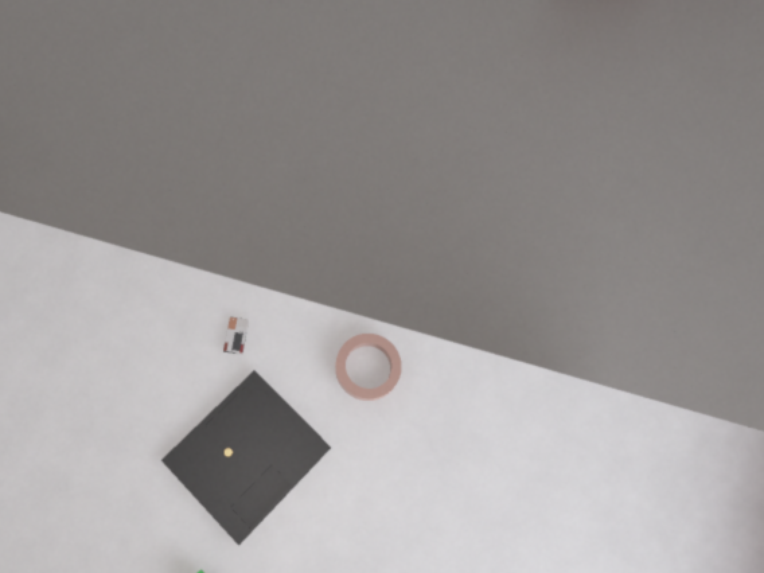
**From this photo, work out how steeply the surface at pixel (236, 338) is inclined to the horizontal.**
Approx. 1 degree

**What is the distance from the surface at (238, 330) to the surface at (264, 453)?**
Approx. 20.7 centimeters

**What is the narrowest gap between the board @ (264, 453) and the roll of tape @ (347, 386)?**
Approx. 8.0 centimeters

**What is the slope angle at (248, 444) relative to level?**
Approx. 0 degrees

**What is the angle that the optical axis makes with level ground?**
Approx. 70 degrees

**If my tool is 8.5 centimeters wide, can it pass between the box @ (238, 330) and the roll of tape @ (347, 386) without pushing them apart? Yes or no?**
Yes

